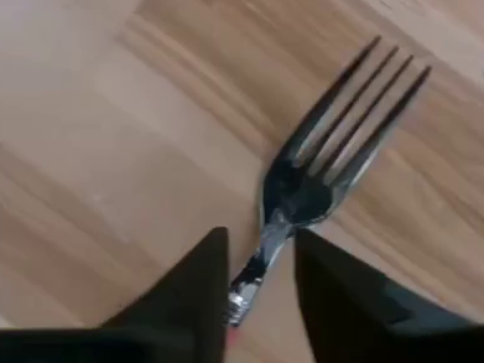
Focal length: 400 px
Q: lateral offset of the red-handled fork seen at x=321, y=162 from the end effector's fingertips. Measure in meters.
Just about 0.021 meters right.
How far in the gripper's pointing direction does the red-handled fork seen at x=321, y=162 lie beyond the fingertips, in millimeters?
Close to 32 millimeters.
